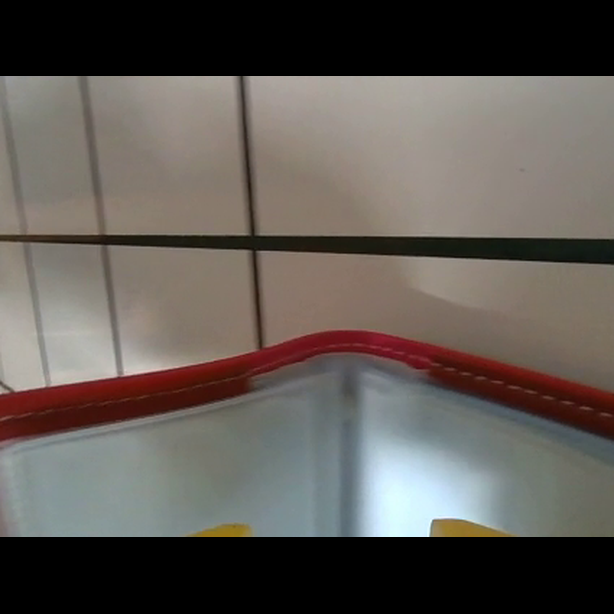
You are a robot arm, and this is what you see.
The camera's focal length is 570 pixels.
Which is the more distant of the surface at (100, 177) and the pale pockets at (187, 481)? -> the surface at (100, 177)
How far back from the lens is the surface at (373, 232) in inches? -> 4.9 inches
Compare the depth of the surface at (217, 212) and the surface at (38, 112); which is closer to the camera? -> the surface at (217, 212)
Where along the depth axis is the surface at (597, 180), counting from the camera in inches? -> 3.5 inches
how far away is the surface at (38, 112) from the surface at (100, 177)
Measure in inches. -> 2.6 inches
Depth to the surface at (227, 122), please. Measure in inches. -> 6.2 inches
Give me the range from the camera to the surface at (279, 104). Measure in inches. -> 5.6 inches
